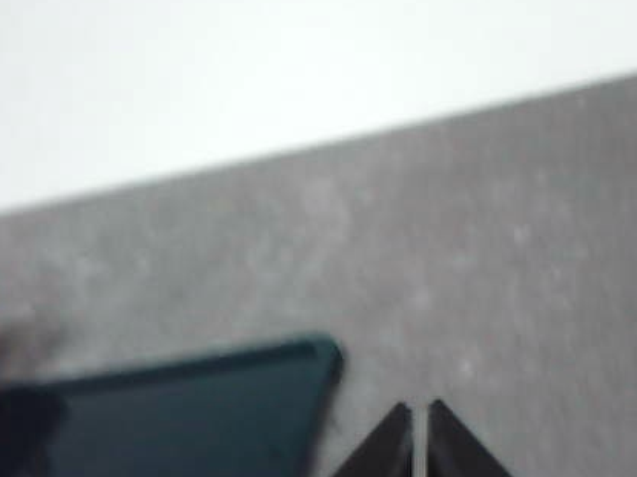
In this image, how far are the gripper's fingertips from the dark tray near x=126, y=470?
Distance from the claw tips to the dark tray near x=126, y=470 is estimated at 0.302 metres.

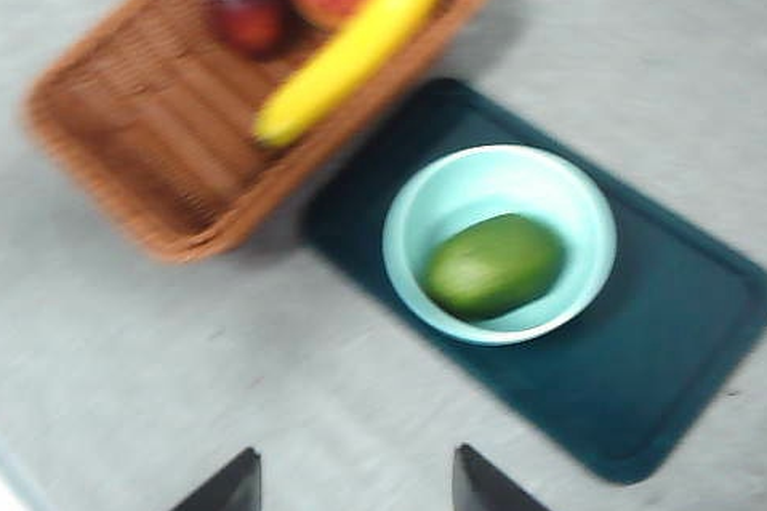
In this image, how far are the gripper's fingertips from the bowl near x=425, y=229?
Distance from the claw tips to the bowl near x=425, y=229 is estimated at 0.329 metres.

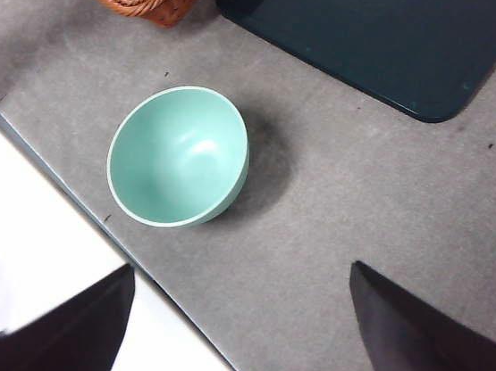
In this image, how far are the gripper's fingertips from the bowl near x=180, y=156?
Distance from the claw tips to the bowl near x=180, y=156 is estimated at 0.264 metres.

